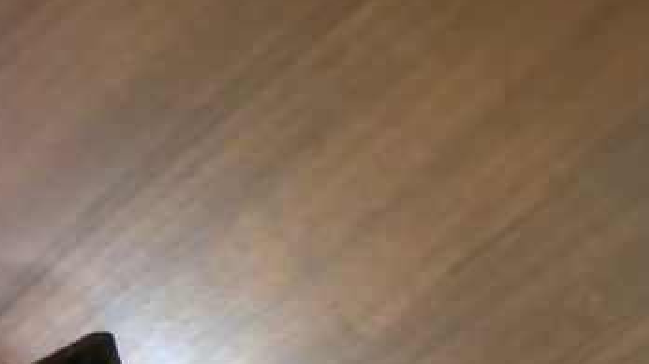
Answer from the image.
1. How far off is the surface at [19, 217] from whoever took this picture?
39.2 cm.
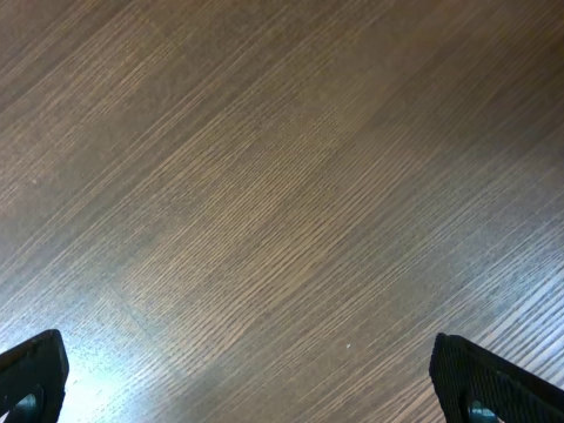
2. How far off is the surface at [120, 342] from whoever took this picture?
29.2 cm.
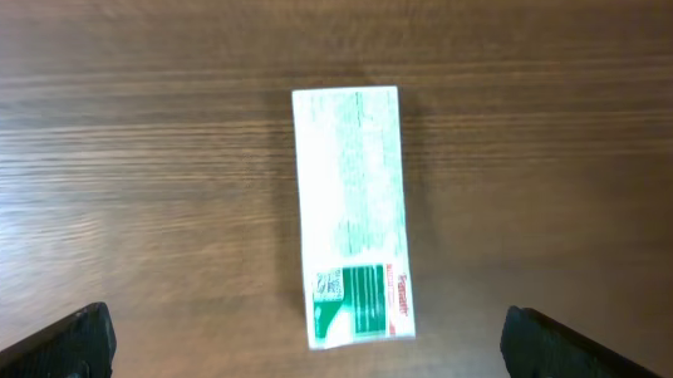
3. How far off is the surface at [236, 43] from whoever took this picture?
21.3 cm.
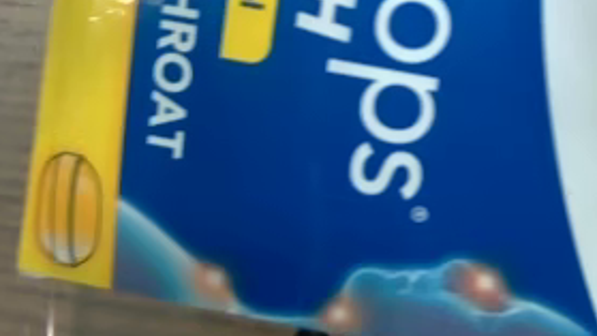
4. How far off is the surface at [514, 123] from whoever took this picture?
7.4 cm.
